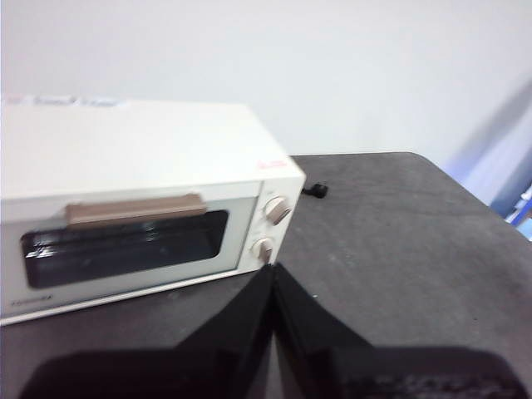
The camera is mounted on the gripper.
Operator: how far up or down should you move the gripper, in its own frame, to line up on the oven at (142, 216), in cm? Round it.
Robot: Down: 8 centimetres
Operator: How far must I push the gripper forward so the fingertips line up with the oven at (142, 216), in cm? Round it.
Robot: Roughly 25 centimetres
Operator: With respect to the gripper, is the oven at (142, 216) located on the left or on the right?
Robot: Left
